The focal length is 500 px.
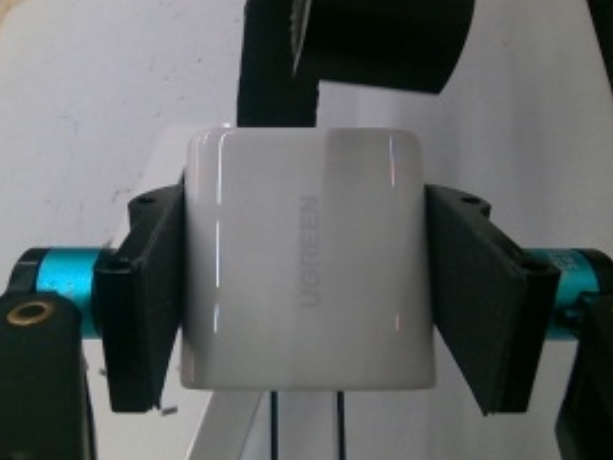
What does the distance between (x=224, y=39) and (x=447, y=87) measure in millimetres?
149

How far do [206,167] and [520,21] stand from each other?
17.7 cm

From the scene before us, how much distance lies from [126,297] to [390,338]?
42 mm

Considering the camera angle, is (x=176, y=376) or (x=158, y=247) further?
(x=176, y=376)

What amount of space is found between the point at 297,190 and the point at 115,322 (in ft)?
0.120

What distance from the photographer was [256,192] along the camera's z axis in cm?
8.4

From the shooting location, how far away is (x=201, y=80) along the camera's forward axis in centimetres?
29.1

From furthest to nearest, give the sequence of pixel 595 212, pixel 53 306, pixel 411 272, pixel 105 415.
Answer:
pixel 105 415 > pixel 595 212 > pixel 411 272 > pixel 53 306

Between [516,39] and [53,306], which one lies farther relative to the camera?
[516,39]

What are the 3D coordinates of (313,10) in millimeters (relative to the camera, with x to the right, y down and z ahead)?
(1, -36, 80)

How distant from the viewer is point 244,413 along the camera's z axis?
0.618 ft

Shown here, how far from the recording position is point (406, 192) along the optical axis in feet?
0.286

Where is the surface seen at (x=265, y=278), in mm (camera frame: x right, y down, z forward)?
(-7, 8, 81)

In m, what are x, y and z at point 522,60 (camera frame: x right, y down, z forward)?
(0.084, -0.067, 0.200)

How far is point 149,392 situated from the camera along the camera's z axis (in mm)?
72

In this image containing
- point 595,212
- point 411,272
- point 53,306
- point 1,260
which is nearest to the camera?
point 53,306

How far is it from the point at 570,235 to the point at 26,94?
16.45 inches

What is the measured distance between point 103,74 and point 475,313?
35.0 cm

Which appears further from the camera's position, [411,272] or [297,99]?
[297,99]

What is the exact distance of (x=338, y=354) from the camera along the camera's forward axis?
80 millimetres

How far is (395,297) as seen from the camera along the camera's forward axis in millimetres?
83

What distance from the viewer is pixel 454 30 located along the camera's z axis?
8.3 centimetres

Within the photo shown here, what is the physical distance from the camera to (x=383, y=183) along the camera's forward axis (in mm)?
87
